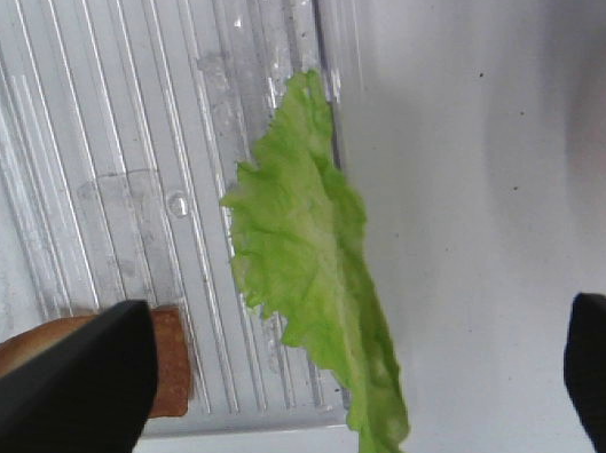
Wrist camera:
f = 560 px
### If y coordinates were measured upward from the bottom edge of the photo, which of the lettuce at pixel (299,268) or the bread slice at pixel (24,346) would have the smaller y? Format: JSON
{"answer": "the bread slice"}

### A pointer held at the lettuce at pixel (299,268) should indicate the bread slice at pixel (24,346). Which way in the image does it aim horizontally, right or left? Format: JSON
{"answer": "left"}

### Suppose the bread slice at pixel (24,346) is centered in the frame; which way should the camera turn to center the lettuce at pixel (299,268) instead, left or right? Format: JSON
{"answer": "right"}

